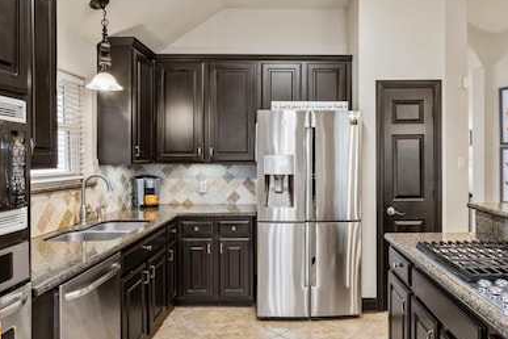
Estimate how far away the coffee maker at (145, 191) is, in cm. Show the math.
Opposite edges: (147, 174), (147, 207)
True span: about 34.2 cm
Span in the image = 207 - 174 = 33 px
Focal length: about 390 px
Distance from the camera = focal length * true span / span in the image = 390 * 34.2 / 33 = 404.2 cm
